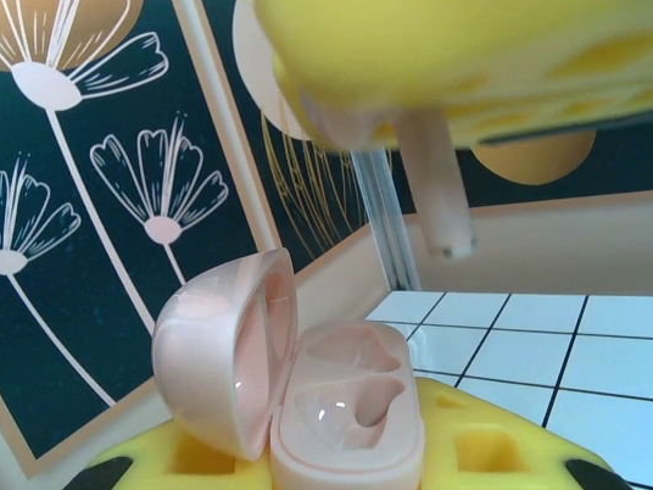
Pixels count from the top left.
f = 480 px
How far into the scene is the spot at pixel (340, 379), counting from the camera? About 7.2 centimetres from the camera.
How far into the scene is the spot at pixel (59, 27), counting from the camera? About 44.5 centimetres from the camera.
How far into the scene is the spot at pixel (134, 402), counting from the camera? About 48.9 centimetres from the camera.
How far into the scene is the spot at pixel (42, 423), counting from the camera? About 42.6 centimetres from the camera.
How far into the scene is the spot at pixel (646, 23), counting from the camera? About 3.6 centimetres from the camera.
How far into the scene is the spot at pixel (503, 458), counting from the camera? About 7.0 centimetres from the camera.
